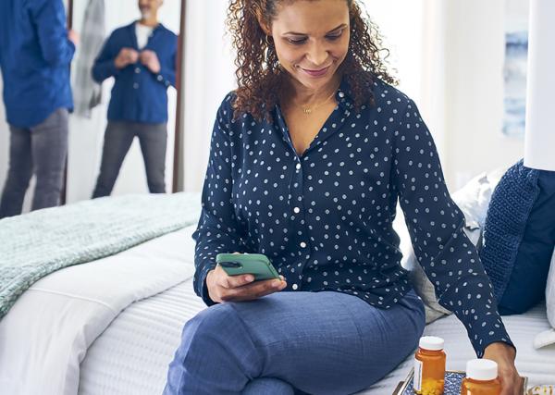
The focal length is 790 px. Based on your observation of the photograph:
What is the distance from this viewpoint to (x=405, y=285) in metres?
1.53

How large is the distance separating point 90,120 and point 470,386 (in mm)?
3448

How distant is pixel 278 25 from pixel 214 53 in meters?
3.18

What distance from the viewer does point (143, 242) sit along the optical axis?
2266 millimetres

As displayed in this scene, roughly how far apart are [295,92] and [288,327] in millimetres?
580

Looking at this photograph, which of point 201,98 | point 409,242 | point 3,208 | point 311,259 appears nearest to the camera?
point 311,259

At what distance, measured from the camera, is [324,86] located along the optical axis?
1.59m

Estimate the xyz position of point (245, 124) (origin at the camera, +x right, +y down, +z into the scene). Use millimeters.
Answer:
(-65, -149, 1607)

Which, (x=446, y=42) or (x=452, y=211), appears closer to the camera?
(x=452, y=211)

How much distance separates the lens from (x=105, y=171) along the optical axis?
4250 millimetres

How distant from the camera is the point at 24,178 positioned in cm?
387

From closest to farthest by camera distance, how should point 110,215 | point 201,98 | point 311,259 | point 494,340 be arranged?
point 494,340 → point 311,259 → point 110,215 → point 201,98

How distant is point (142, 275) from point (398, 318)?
0.66 m

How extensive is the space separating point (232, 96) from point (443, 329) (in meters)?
0.65

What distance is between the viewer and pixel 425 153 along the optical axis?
1.44 metres

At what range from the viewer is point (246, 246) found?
1622mm

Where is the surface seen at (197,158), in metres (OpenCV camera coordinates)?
(-0.47, -0.23, 4.69)

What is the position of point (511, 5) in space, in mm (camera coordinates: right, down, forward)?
(1210, -993, 4078)

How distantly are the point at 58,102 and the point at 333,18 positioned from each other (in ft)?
8.91

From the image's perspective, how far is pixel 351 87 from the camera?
153 centimetres

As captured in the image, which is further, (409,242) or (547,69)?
(409,242)

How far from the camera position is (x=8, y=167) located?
3842 millimetres

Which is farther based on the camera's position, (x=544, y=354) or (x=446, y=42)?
(x=446, y=42)
